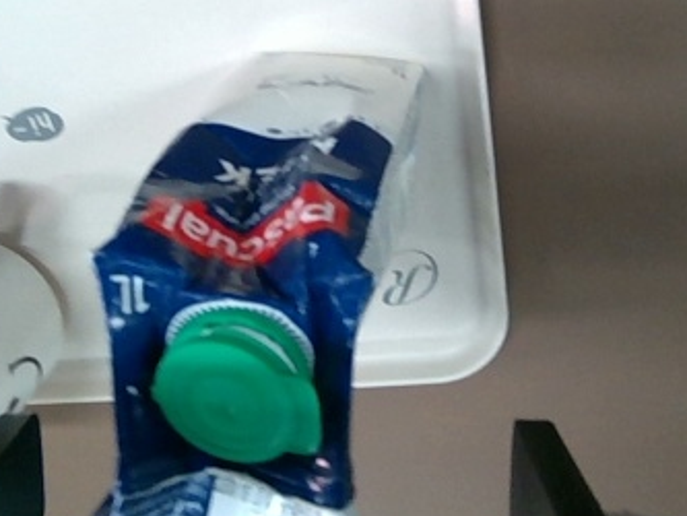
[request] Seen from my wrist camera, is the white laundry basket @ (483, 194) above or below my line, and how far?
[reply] I can't see the white laundry basket here.
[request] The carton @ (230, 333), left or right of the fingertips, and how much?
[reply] 1.0 cm left
